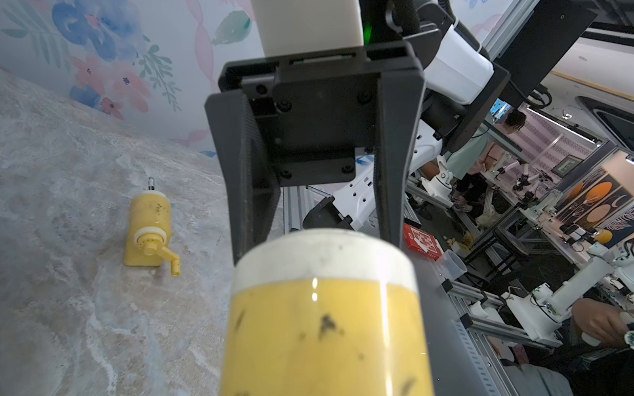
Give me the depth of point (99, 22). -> ~0.531 metres
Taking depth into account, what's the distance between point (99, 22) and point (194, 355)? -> ~0.585 metres
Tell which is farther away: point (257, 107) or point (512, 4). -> point (512, 4)
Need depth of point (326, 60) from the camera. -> ~0.134 metres
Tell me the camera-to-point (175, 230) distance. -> ~0.442 metres
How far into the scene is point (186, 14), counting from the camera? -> ~0.531 metres
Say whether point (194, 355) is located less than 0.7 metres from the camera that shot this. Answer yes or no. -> yes
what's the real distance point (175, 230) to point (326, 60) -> ~0.405 metres
